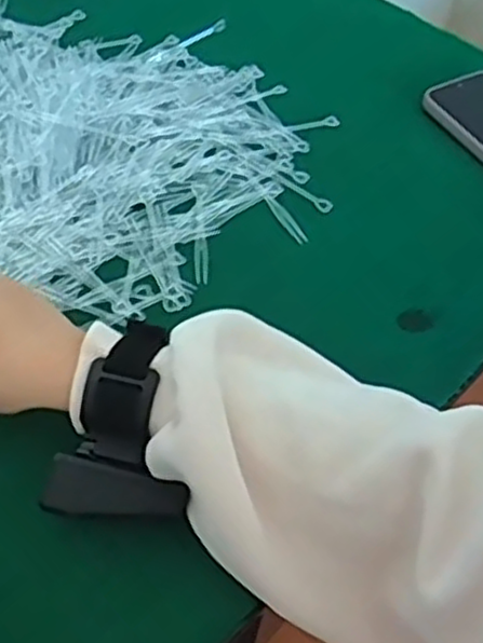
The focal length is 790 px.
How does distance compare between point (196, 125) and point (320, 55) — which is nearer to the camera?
point (196, 125)

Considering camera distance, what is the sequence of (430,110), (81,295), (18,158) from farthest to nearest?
(430,110), (18,158), (81,295)

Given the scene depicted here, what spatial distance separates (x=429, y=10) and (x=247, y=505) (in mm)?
1408

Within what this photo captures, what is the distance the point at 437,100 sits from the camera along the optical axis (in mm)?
645

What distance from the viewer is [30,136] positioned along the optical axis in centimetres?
58.2

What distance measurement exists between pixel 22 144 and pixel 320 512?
35.8 centimetres

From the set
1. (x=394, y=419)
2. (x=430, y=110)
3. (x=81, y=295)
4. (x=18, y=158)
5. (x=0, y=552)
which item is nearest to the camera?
(x=394, y=419)

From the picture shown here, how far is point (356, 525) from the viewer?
1.210 feet

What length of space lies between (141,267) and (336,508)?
9.09 inches

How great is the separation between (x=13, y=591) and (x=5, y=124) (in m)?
0.34

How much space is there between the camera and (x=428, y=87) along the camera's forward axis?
0.66m

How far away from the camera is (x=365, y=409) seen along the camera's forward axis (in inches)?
15.62

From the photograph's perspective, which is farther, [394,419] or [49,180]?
[49,180]

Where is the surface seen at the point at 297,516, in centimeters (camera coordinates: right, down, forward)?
(2.7, 9.4, 37.8)

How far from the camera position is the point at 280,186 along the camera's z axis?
58.6 centimetres

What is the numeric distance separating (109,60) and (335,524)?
1.453 feet

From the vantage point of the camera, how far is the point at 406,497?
35.3cm

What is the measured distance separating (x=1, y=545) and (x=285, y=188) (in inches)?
12.44

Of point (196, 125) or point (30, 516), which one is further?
point (196, 125)

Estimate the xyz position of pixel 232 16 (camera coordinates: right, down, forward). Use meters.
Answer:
(-0.008, -0.275, 0.726)

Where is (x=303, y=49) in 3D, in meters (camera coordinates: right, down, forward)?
(0.054, -0.240, 0.707)

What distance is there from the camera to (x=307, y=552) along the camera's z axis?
379mm

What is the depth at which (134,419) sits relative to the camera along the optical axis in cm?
39.4
